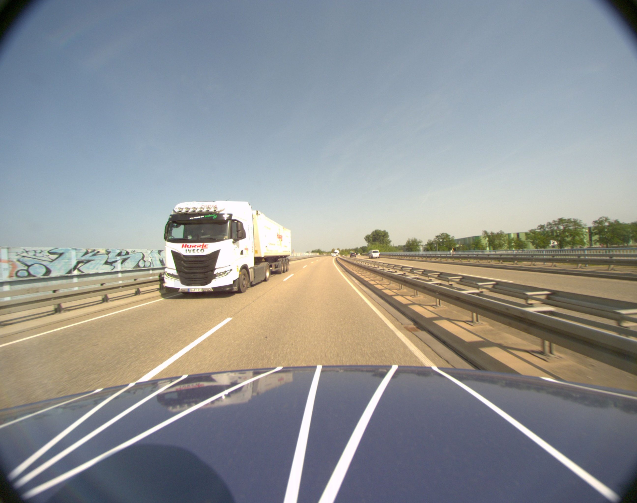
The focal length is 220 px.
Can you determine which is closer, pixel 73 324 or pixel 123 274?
pixel 73 324

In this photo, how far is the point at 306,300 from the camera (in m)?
8.06

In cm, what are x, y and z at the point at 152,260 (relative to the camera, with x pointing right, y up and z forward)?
(-1009, -38, 1348)

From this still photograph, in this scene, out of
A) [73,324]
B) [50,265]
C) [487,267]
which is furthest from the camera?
[487,267]

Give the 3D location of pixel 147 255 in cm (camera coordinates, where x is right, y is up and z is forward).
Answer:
(-1008, -7, 1310)

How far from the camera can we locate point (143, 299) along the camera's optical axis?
8634 mm

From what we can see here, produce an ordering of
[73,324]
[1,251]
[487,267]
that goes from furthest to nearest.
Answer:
[487,267]
[1,251]
[73,324]

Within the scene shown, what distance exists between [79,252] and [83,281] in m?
1.24

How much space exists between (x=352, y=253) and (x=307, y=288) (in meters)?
60.5

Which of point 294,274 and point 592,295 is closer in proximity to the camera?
point 592,295

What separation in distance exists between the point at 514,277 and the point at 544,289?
3813mm

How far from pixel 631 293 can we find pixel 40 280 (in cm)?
2079

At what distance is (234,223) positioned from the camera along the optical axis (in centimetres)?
829

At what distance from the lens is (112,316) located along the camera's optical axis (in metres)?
6.60

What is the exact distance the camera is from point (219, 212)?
8.23m

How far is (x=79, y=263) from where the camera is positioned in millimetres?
9450

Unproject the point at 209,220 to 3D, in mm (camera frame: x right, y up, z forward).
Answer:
(-3982, 1207, 8076)

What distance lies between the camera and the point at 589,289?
8675 mm

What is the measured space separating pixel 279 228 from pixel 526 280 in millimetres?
14731

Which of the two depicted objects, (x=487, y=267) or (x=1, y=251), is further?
(x=487, y=267)

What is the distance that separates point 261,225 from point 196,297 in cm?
471

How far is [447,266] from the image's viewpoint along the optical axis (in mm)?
20550

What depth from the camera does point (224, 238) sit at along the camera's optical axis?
903 centimetres
